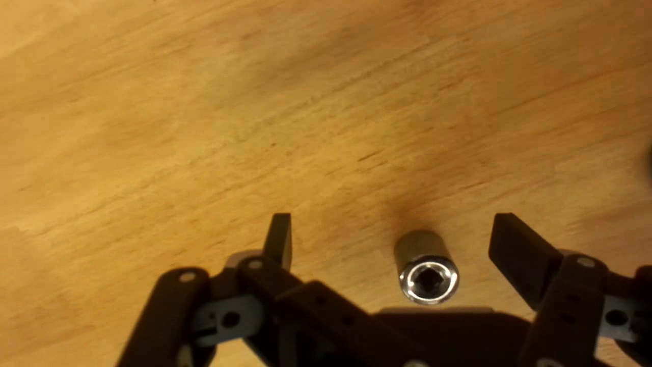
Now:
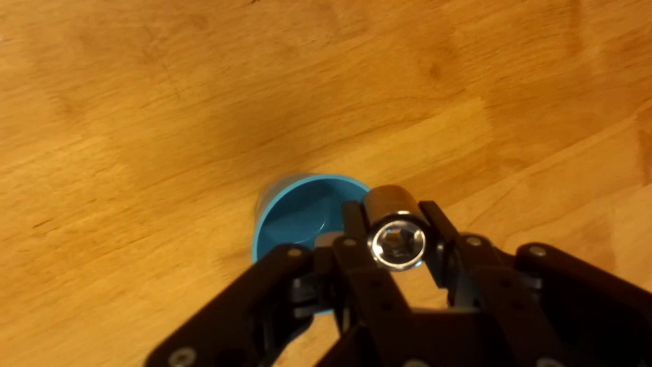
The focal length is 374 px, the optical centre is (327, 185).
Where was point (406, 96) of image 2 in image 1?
out of view
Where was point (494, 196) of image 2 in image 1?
out of view
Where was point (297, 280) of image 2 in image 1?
on the gripper
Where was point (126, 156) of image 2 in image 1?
[480, 67]
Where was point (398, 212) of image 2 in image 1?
moved
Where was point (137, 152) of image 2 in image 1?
[496, 60]
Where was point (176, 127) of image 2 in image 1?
[557, 20]
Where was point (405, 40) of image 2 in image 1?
out of view
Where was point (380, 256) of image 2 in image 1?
moved
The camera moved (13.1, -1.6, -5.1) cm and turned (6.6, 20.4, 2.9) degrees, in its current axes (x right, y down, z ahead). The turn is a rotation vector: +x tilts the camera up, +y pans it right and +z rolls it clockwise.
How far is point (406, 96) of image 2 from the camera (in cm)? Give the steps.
Match in image 1: out of view, so can't triangulate
Depth ≈ 28.3 cm
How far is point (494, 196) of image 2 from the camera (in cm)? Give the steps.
Match in image 1: out of view, so can't triangulate
Depth ≈ 32.0 cm
